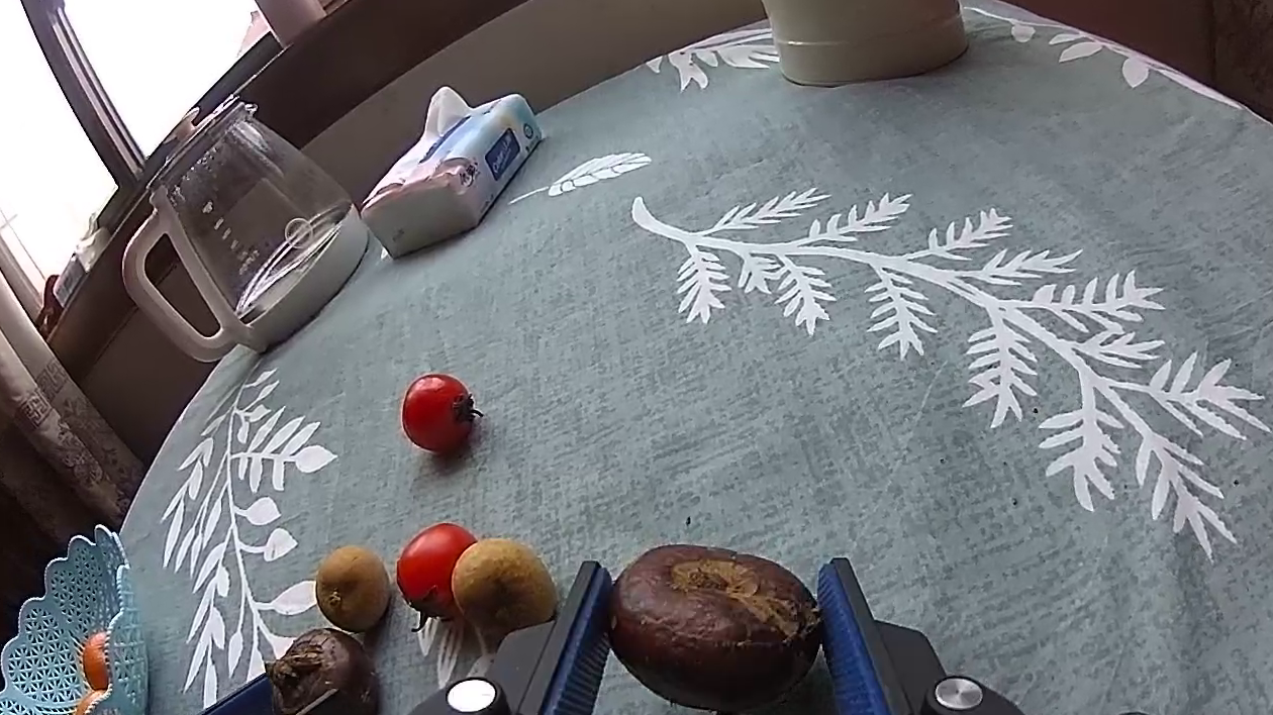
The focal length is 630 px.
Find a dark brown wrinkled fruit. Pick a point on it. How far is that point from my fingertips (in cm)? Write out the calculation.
Where the fingertips would meet: pixel (720, 591), depth ≈ 12.9 cm
Dark brown wrinkled fruit: pixel (711, 628), depth ≈ 10.2 cm
Ahead = object depth − fingertip depth = 10.2 − 12.9 = -2.7 cm
Right of the fingertips ≈ -0.2 cm
Down from the fingertips ≈ -0.1 cm
Distance = √(ahead² + right² + down²) = √((-2.7)² + (-0.2)² + (-0.1)²) = 2.7 cm
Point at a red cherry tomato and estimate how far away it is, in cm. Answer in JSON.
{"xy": [425, 565], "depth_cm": 16.0}
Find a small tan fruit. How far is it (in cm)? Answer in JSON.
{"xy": [353, 579], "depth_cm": 17.0}
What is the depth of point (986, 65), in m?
0.280
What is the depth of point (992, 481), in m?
0.137
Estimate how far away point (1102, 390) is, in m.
0.138
